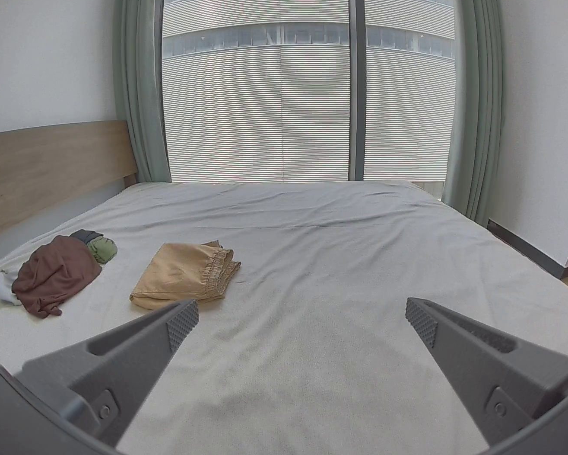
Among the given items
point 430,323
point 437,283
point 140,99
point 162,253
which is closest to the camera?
point 430,323

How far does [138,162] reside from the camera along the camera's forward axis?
4.731 feet

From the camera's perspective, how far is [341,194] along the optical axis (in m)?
1.176

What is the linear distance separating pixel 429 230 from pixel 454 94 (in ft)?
3.964

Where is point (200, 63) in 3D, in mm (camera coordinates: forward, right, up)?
(1269, -620, 1120)

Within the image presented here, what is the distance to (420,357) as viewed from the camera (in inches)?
13.45

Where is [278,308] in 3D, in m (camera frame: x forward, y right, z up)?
(0.497, -0.014, -0.180)

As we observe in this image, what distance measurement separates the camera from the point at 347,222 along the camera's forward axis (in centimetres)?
86.2

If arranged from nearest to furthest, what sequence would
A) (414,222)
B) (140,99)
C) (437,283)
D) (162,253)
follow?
(437,283), (162,253), (414,222), (140,99)

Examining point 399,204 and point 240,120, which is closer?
point 399,204

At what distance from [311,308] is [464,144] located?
154.5 cm

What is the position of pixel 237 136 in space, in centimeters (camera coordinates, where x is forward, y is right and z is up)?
(147.1, -33.5, 62.3)

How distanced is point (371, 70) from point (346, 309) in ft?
4.708

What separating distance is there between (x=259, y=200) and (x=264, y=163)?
512 millimetres

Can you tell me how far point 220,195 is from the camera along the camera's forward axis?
122.3 cm

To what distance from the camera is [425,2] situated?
89.5 cm

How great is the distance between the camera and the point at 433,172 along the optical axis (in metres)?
1.394

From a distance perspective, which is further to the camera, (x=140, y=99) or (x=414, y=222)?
(x=140, y=99)

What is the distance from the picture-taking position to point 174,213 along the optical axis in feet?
3.284

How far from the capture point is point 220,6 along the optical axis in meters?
1.082

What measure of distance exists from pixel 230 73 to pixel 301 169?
847 mm

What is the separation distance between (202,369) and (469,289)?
61.8 cm

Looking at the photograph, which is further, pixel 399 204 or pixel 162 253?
pixel 399 204
